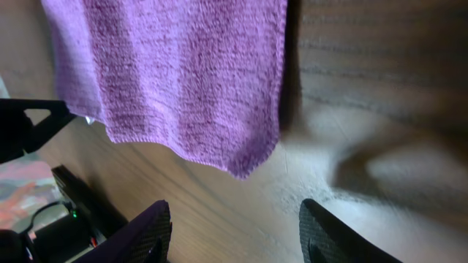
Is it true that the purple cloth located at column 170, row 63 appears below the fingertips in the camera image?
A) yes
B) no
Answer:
B
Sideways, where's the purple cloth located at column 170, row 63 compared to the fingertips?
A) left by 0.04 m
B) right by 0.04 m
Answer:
A
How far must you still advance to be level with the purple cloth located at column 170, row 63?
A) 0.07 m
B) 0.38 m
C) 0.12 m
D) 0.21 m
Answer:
A
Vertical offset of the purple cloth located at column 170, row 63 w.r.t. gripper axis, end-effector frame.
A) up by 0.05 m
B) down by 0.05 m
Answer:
A
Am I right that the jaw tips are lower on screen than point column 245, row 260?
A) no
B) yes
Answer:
A
